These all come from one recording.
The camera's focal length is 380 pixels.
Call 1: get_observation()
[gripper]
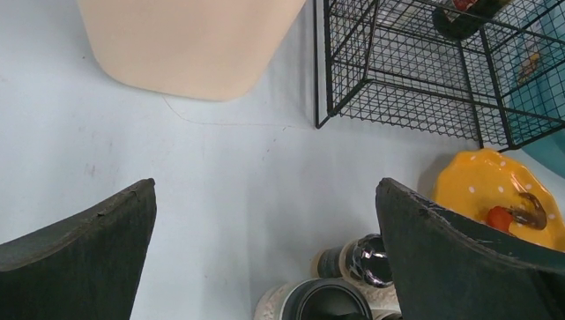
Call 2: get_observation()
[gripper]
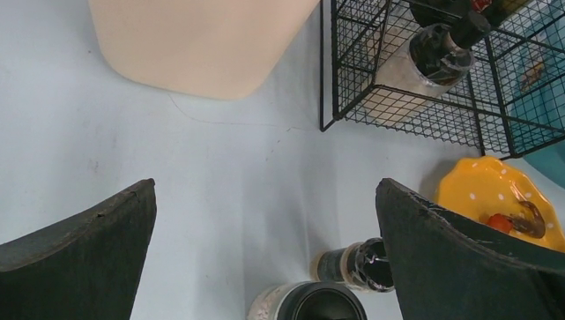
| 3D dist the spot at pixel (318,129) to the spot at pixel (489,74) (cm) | 29.0 |
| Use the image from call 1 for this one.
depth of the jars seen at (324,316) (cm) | 26.5 |
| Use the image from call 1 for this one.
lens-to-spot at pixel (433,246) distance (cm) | 10.1 |
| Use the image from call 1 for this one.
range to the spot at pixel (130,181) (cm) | 36.3 |
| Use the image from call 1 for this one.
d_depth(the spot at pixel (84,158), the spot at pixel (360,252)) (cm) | 5.7 |
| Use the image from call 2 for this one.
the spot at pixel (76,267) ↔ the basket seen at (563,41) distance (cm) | 57.5 |
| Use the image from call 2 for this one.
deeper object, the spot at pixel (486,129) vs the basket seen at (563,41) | spot at pixel (486,129) |
